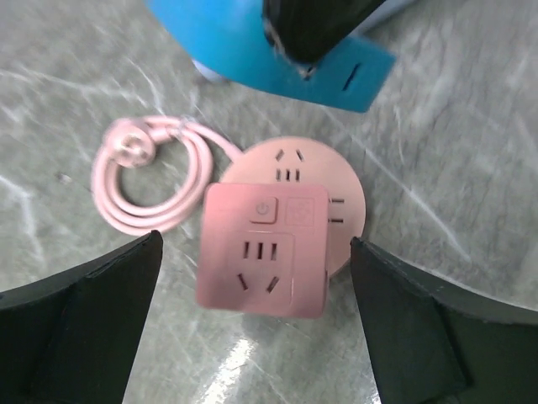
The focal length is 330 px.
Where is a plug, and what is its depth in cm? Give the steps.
Pixel: (262, 261)
Edge pixels: (260, 313), (267, 184)
Size in pixels = sqrt((267 - 260)^2 + (313 - 184)^2) = 129 px
Actual size ≈ 5.8 cm
Distance from the camera = focal length * actual size / size in pixels = 330 * 5.8 / 129 = 14.8 cm
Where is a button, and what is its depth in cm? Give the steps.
Pixel: (264, 209)
Edge pixels: (251, 210), (276, 210)
Size in pixels = 276 - 251 = 25 px
Actual size ≈ 1.1 cm
Distance from the camera = focal length * actual size / size in pixels = 330 * 1.1 / 25 = 14.5 cm
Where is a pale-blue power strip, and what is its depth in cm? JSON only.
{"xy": [219, 31], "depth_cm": 6.3}
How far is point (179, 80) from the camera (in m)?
0.29
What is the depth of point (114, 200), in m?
0.26
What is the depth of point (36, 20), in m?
0.35
